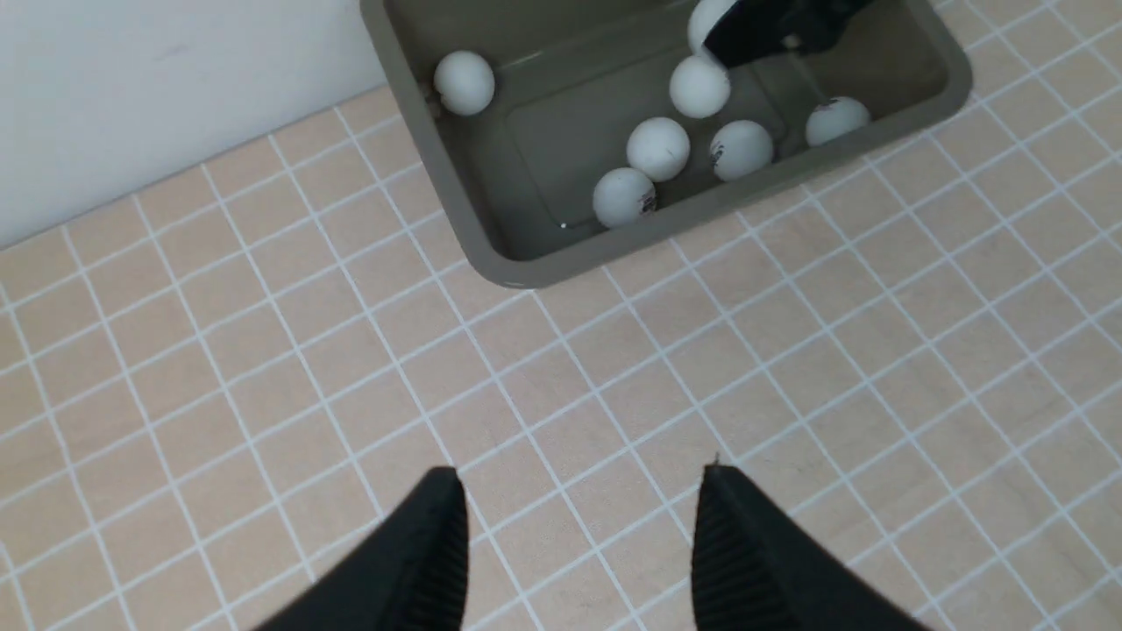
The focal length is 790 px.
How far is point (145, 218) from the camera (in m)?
0.513
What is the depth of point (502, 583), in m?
0.432
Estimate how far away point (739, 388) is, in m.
0.471
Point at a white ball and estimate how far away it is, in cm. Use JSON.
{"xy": [465, 77], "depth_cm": 50.4}
